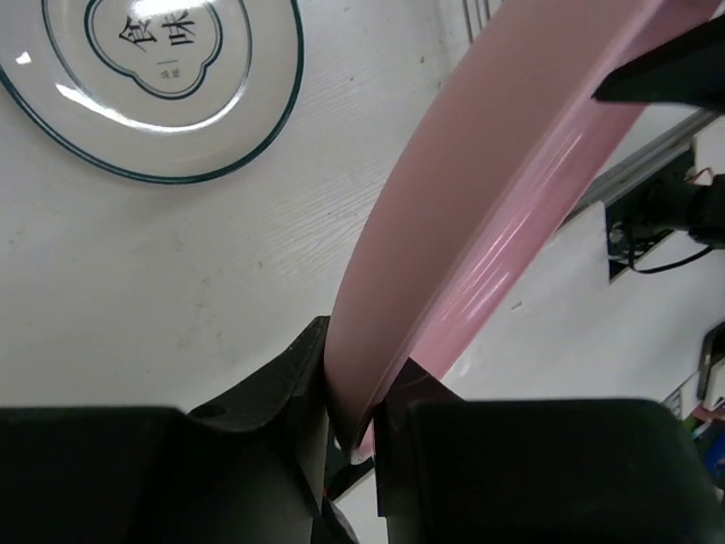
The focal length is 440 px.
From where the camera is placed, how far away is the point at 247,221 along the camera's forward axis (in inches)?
13.39

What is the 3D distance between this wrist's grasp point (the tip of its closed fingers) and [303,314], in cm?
24.5

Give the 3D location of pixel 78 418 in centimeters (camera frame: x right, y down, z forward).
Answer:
(-2.2, 1.1, 3.4)

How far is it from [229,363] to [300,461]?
1.015 ft

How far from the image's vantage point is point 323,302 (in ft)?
1.300

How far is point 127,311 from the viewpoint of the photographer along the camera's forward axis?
0.315 metres

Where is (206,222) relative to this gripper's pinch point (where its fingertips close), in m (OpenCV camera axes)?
(-0.111, -0.057, 0.176)

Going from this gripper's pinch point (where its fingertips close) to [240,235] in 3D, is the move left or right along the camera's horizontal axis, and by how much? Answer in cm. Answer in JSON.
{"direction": "left", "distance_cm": 9.0}

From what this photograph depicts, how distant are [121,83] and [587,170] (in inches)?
10.62

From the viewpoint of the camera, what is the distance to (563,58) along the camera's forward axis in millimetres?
54

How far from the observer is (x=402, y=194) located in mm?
70

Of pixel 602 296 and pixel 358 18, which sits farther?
pixel 602 296

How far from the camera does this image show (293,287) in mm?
377

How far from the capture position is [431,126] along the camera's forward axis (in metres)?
0.068

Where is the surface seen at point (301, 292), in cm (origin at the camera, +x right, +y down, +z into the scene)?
(-5.5, 1.3, 38.2)

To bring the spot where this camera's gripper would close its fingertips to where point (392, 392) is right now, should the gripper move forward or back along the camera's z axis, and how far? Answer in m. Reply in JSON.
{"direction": "back", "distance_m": 0.066}

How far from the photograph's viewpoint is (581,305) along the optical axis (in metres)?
0.600

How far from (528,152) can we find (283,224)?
313 millimetres

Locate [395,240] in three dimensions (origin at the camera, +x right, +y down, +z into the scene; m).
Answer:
(0.005, -0.006, 0.070)

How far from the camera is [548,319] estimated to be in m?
0.571

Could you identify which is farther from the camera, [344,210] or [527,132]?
[344,210]

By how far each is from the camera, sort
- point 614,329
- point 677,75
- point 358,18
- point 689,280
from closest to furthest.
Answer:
point 677,75 < point 358,18 < point 614,329 < point 689,280

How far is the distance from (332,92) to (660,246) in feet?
1.896

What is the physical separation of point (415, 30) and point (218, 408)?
374 mm

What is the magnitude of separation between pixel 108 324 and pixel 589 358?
0.624m

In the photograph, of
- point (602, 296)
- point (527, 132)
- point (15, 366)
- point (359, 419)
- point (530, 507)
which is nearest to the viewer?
point (530, 507)

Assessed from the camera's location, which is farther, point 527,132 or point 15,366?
point 15,366
